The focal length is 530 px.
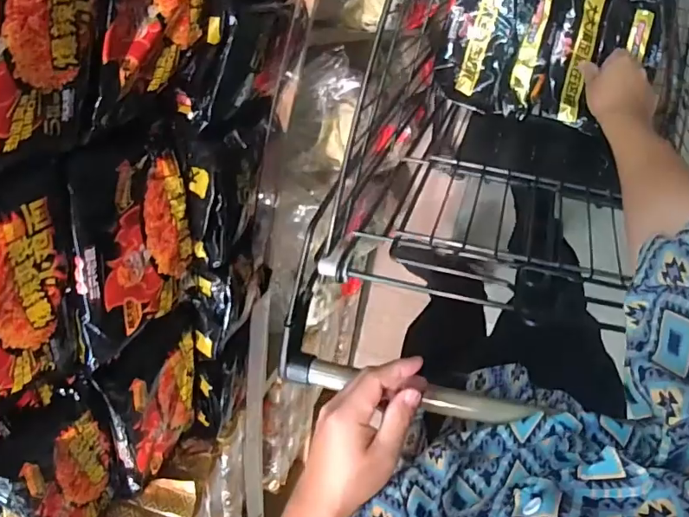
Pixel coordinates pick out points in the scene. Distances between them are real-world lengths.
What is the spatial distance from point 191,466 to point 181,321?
0.695ft

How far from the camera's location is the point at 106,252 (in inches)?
16.27

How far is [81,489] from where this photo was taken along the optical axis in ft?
1.511

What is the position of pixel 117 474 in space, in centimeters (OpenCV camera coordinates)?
(-26.9, 22.9, 52.7)

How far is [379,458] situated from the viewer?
39.9 centimetres

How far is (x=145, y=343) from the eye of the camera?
0.502 meters

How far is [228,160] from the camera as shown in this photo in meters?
0.499

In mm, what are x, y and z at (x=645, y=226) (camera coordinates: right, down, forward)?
(249, -30, 394)

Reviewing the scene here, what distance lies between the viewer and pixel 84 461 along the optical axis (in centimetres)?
46.0

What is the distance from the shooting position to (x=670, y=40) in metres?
0.709

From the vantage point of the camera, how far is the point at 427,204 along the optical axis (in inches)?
52.65

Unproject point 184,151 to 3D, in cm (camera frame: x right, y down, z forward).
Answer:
(-15.5, -10.0, 48.5)

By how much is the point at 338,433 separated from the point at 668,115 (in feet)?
2.318

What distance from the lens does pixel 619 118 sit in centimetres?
47.0

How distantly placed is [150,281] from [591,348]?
0.446m

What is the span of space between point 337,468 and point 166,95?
13.56 inches
